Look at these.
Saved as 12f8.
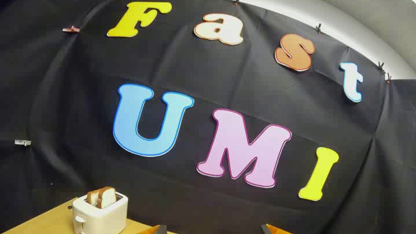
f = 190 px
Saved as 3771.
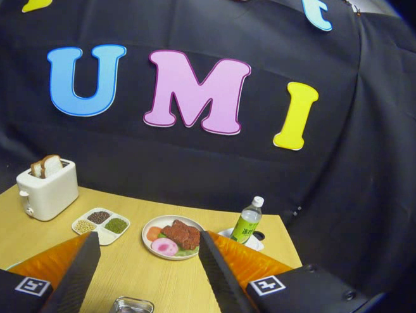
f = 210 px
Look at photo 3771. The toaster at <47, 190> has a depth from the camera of 48.8cm.
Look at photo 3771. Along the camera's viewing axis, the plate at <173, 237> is 57.2cm out.
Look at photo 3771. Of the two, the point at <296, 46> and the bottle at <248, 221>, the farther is the point at <296, 46>.
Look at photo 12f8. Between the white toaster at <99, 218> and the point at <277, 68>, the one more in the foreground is the white toaster at <99, 218>.
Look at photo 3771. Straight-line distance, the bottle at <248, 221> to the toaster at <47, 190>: 60.8cm.
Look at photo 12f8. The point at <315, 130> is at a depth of 75.8cm.
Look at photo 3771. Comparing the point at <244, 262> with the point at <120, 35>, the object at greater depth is the point at <120, 35>.
